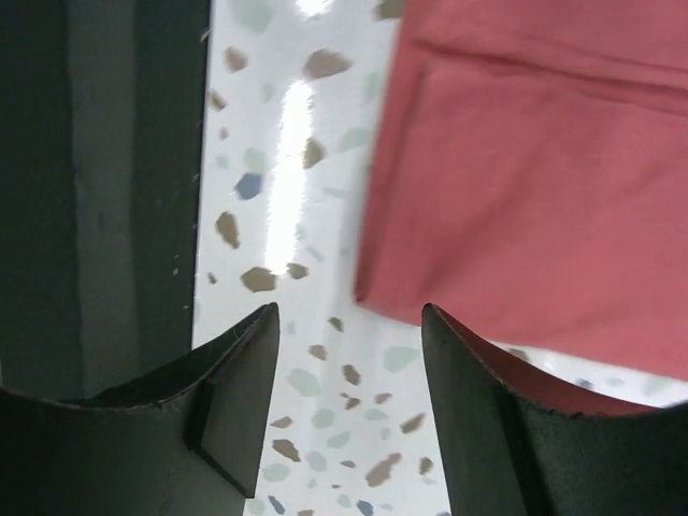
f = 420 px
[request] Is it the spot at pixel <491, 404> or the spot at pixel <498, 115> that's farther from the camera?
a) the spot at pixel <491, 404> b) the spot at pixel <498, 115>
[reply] b
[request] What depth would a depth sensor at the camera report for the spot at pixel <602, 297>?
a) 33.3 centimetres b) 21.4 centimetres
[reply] b
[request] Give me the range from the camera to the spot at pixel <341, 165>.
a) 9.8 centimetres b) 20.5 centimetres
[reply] b
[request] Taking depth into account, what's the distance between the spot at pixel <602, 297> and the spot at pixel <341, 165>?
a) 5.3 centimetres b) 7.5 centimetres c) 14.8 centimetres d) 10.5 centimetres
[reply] c
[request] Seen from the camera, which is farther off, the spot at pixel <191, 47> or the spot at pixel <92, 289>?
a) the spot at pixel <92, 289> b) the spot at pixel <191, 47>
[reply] a
